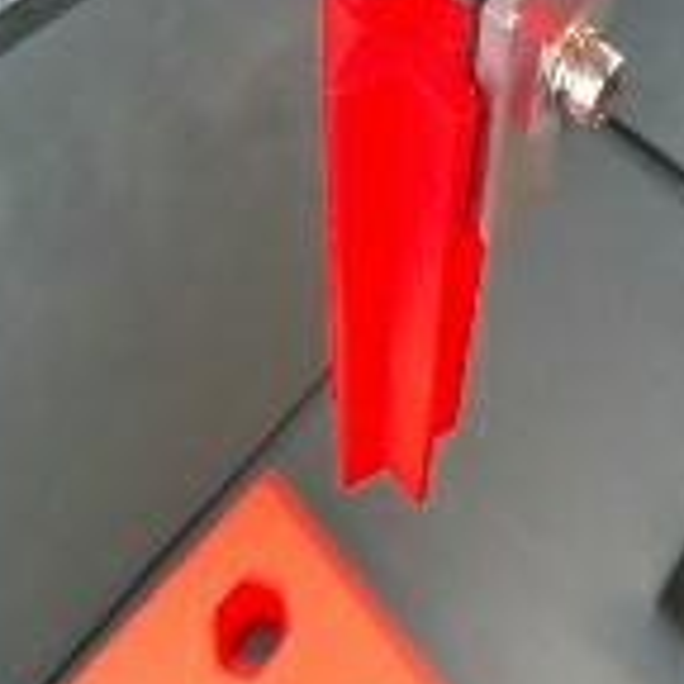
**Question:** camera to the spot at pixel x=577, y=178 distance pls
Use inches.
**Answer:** It's roughly 21.2 in from the lens.

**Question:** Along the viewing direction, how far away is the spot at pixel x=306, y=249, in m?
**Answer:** 0.457 m, roughly.

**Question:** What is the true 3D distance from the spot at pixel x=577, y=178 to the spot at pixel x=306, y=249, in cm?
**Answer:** Around 21.7 cm.

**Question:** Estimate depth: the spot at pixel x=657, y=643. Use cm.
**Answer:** Roughly 38.9 cm.

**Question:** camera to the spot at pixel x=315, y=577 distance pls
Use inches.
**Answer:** The camera is 14.3 in from the spot at pixel x=315, y=577.

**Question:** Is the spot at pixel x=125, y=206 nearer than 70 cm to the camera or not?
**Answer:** Yes.

